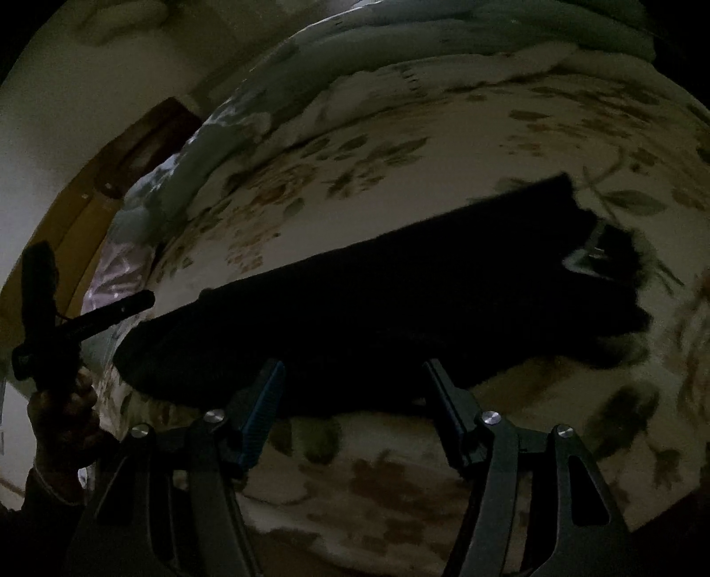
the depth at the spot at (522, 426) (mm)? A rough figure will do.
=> 114
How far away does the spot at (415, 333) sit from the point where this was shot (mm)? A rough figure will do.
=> 166
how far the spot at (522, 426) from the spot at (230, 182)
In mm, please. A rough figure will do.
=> 750
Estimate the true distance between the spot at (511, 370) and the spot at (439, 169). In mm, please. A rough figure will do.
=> 239
